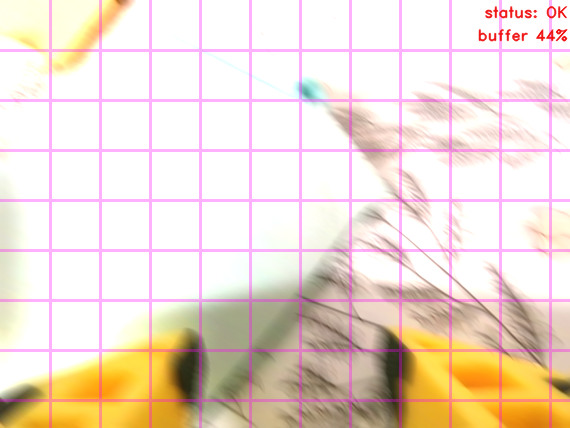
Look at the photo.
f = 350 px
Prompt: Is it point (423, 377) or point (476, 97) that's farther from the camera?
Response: Point (476, 97).

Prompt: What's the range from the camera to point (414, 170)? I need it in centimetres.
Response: About 11.7 cm.

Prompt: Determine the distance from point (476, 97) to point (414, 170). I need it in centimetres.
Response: About 3.4 cm.

